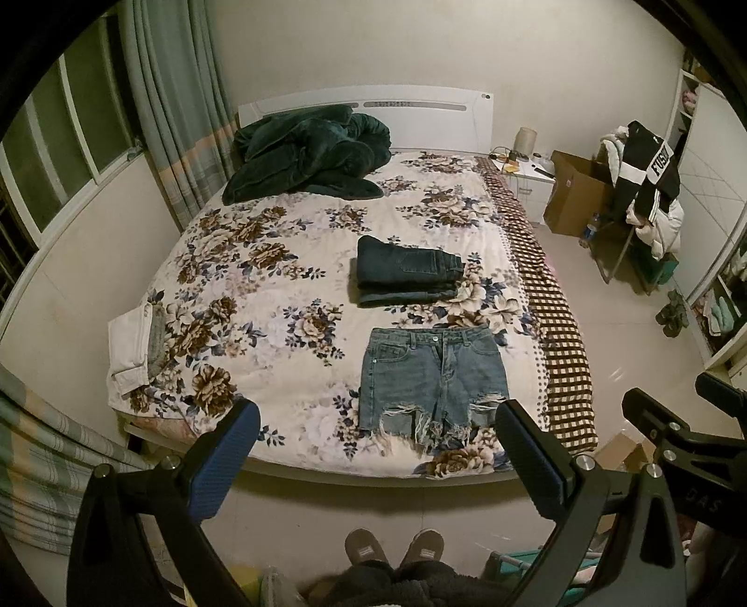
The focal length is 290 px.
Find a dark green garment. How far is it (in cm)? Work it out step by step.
Location: (390, 272)
Edge pixels: (356, 271), (463, 271)
Size in pixels = 463 - 356 = 107 px
Physical size ≈ 35.3 cm
Distance from the camera = focal length * physical size / size in pixels = 290 * 35.3 / 107 = 95.7 cm
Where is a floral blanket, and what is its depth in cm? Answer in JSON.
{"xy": [255, 289], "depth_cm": 102.7}
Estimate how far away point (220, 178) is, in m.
1.781
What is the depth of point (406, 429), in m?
0.722
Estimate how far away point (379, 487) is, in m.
1.010
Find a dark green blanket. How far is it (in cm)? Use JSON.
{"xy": [317, 150], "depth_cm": 127.5}
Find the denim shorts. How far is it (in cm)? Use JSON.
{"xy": [426, 382], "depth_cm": 78.5}
